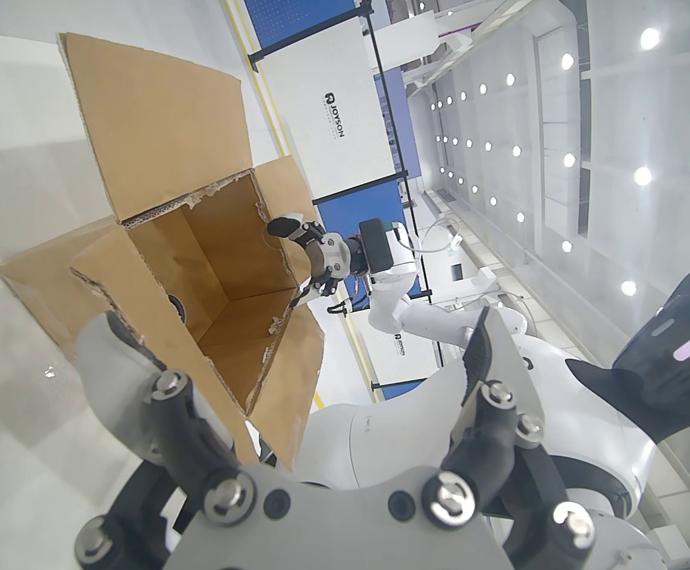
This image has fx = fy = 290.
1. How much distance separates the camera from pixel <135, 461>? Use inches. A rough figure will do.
13 in or so.
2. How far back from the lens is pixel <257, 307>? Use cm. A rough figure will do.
I'd estimate 54 cm.
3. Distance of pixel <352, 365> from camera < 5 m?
Yes.
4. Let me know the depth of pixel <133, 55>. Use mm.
Around 213 mm.
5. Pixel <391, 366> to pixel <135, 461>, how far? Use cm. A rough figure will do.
It's about 379 cm.
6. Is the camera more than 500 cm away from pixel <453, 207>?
Yes.
